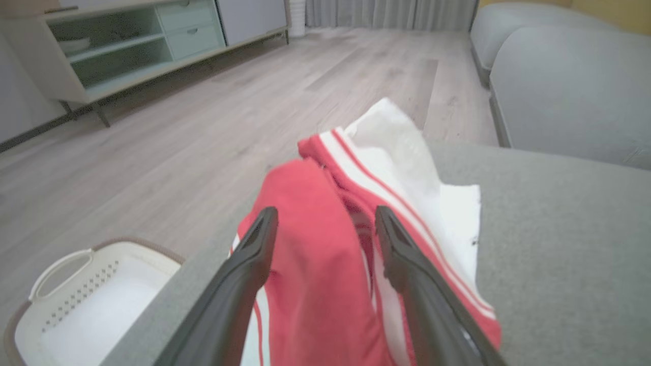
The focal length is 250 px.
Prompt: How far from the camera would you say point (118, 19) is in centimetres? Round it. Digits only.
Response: 126

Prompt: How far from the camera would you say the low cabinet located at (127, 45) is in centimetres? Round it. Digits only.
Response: 121

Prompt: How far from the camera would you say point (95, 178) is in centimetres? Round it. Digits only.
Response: 91

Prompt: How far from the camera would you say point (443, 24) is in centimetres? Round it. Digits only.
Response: 278

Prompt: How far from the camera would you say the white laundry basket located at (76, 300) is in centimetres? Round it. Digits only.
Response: 44

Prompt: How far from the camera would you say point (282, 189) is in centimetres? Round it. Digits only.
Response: 13

